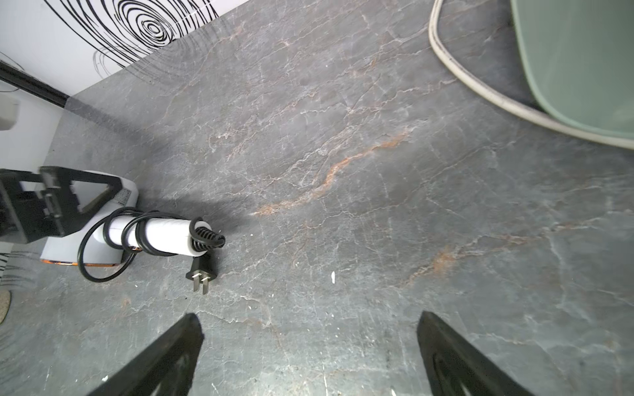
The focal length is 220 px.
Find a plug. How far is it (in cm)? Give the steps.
Position in the image: (201, 274)
Edges: (191, 266), (215, 278)
Apparent span = √((215 − 191)² + (278 − 266)²) = 27 px
Real span ≈ 2.8 cm
Distance from the camera = focal length × real span ÷ apparent span = 220 × 2.8 ÷ 27 = 22.8 cm
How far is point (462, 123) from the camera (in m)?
0.179
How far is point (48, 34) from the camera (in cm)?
47.0
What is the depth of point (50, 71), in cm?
56.2
